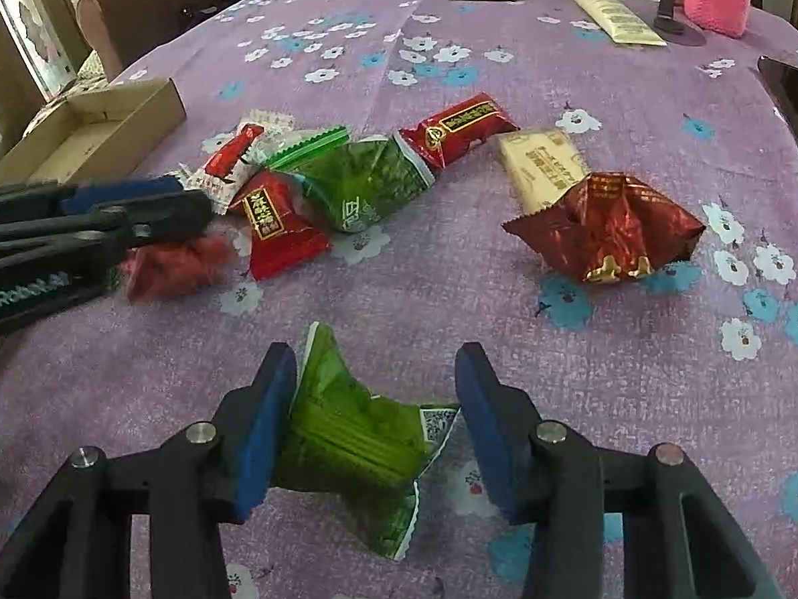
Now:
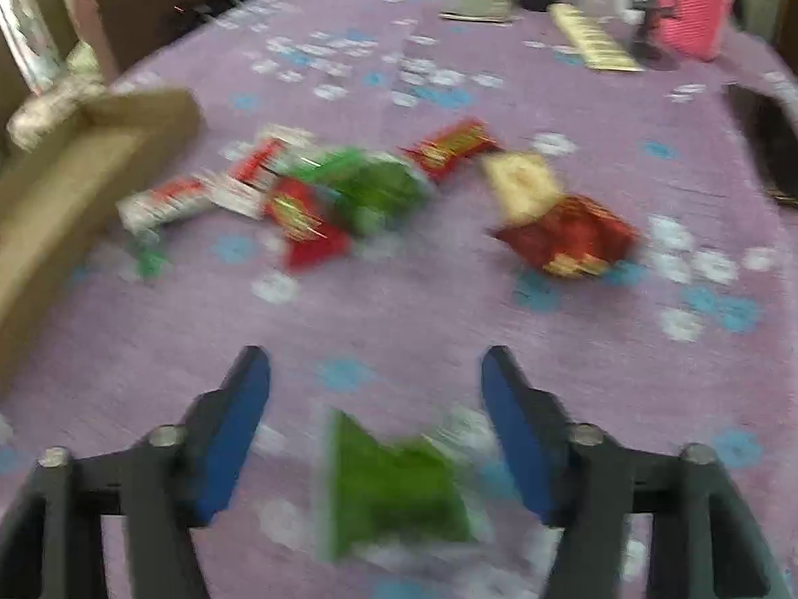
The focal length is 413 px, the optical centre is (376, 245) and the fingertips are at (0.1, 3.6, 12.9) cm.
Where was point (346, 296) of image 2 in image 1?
[324, 309]
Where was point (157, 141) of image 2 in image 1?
[126, 134]
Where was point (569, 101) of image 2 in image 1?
[591, 76]
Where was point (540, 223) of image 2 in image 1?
[566, 212]
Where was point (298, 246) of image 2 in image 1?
[269, 248]
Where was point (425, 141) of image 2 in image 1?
[424, 120]
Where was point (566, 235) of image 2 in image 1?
[600, 226]
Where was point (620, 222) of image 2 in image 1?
[674, 207]
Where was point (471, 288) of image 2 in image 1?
[481, 298]
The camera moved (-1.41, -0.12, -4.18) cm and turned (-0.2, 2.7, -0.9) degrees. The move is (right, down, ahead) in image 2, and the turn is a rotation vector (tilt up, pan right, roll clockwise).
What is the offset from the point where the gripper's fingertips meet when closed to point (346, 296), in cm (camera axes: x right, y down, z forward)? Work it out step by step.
Match in image 1: (324, 309)
Lens distortion: small
Without the rotation = (324, 309) rotated by (0.2, -2.7, 0.9) degrees = (303, 307)
Parallax in x = 303 - 346 = -43 px
Pixels from centre = 303 - 376 = -73 px
Depth = (focal length * move right - pixels from centre * move ahead) / parallax = (413 * (-1.41) - (-73) * (-4.18)) / (-43) = (-582.33 - 305.14) / (-43) = -887.47 / (-43) = 20.6 cm
Right of the camera = (x - centre x) * depth / focal length = (346 - 376) * 20.6 / 413 = -1.5 cm
Down from the camera = (y - centre y) * depth / focal length = (296 - 245) * 20.6 / 413 = 2.5 cm
Offset = (right, down, depth) - fingertips = (-1.5, 2.5, 20.6) - (0.1, 3.6, 12.9) = (-1.6, -1.1, 7.7) cm
Would the fingertips close on that exact spot? no
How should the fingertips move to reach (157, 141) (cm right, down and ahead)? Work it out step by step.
Match in image 1: (126, 134)
Lens distortion: too large to triangulate
Estimated depth ~ 28.8 cm
Right of the camera ~ -17.4 cm
Down from the camera ~ -8.2 cm
Offset = (right, down, depth) - fingertips = (-17.4, -8.2, 28.8) - (0.1, 3.6, 12.9) = (-17.5, -11.8, 15.9) cm
Would the fingertips close on that exact spot? no
